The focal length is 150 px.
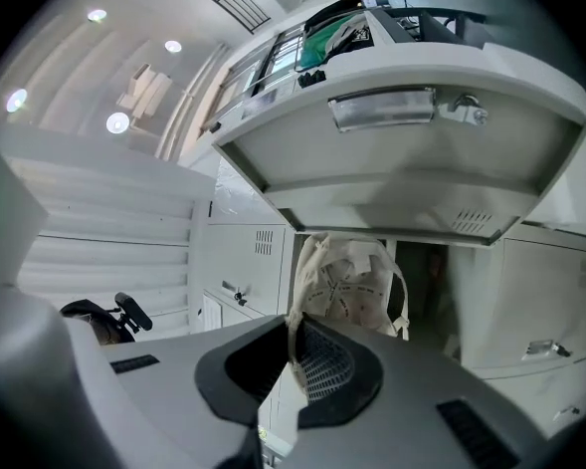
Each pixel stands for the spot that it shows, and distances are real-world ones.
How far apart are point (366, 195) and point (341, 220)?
0.100 m

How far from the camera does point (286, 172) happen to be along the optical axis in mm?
212

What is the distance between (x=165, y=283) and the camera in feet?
3.921

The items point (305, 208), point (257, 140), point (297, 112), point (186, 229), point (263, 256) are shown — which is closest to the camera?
point (297, 112)

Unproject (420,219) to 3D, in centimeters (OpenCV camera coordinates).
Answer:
(20.3, -2.5, 19.7)

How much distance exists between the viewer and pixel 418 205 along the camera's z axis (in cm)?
16.9

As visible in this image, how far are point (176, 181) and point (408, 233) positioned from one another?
153.3cm

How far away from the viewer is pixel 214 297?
21.32 inches

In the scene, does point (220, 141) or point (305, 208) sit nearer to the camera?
point (220, 141)

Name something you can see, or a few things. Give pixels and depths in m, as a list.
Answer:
- white backpack (349, 284): 0.113 m

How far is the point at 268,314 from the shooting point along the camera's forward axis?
15.19 inches

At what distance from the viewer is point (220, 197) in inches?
27.99

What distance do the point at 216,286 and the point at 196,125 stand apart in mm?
3819

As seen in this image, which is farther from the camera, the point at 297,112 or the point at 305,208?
the point at 305,208

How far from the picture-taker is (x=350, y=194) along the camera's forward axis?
0.633 feet

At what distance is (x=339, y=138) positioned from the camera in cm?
13.9

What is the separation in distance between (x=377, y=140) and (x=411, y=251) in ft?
1.930

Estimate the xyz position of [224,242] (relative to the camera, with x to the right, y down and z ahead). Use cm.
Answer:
(-25.1, 2.8, 52.3)
